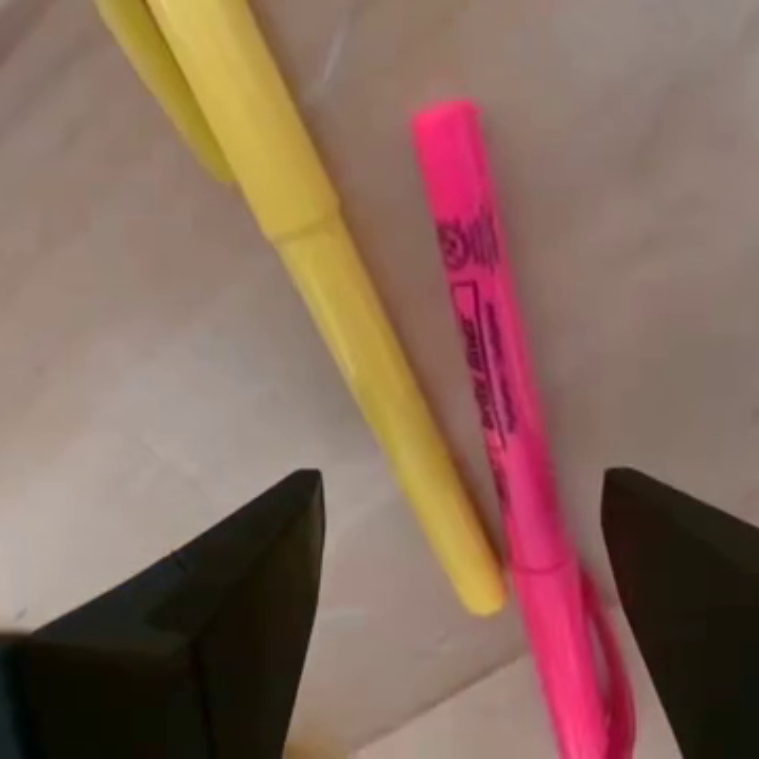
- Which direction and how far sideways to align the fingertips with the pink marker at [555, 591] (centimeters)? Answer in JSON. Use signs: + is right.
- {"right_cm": 1.5}
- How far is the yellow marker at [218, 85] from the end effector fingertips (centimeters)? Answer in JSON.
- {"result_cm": 7.1}
